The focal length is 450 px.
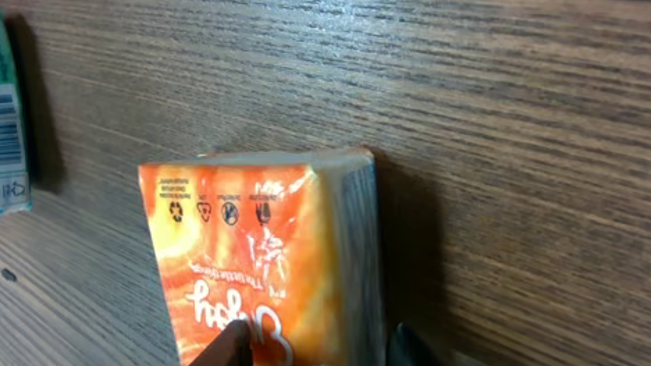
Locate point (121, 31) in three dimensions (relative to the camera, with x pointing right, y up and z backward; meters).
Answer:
(-0.061, 0.045, -0.132)

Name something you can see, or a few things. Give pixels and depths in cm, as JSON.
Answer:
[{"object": "orange tissue pack", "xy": [253, 247], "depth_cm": 8.5}]

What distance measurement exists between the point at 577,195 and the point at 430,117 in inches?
1.18

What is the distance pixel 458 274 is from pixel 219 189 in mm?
52

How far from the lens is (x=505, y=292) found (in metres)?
0.091

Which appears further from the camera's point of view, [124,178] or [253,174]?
[124,178]

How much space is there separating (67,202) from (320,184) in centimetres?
13.6

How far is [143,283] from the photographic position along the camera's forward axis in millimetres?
157

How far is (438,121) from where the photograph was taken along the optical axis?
3.53 inches

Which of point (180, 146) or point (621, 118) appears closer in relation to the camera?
point (621, 118)

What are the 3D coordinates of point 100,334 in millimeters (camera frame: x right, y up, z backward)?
(-91, -62, -182)

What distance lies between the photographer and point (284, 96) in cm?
10.7

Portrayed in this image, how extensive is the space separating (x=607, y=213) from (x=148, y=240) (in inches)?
5.11

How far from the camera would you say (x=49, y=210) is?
0.590 feet

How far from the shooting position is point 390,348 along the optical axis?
3.48 inches

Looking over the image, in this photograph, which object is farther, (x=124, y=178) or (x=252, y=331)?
(x=124, y=178)

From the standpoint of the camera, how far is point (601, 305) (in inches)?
3.24

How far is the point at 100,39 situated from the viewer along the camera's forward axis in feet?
0.452
